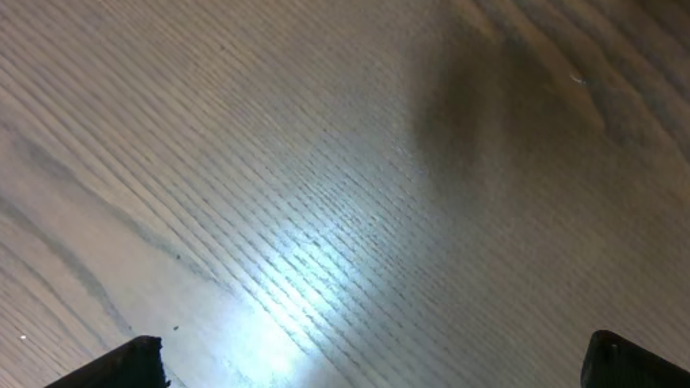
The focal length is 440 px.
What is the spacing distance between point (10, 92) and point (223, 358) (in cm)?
18.9

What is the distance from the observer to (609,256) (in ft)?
0.644

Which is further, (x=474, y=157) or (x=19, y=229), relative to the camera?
(x=19, y=229)

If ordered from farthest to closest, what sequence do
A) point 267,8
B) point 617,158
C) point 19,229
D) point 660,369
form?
1. point 19,229
2. point 267,8
3. point 617,158
4. point 660,369

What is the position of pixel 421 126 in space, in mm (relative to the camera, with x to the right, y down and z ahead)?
(36, -32, 206)

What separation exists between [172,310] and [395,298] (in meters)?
0.126

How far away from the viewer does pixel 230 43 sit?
0.220 metres

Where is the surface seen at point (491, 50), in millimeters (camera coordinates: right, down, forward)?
(66, -64, 195)

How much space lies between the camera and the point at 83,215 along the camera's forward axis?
0.824 ft

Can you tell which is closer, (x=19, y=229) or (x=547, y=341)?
(x=547, y=341)

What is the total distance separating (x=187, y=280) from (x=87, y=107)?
107 mm

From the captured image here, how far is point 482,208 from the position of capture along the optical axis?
20.5cm

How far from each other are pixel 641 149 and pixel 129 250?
0.263 metres

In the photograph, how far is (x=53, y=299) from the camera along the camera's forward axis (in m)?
0.264

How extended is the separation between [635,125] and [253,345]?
0.711 feet

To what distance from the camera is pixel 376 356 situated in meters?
0.226

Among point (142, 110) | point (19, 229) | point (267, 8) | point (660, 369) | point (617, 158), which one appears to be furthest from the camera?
point (19, 229)

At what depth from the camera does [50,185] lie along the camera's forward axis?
0.830 feet

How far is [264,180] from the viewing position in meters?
0.226

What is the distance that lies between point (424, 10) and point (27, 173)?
23.4 cm

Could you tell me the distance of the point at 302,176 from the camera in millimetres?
222

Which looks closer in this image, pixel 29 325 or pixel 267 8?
pixel 267 8

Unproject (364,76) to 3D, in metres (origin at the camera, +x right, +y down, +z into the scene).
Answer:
(0.010, -0.055, 0.208)
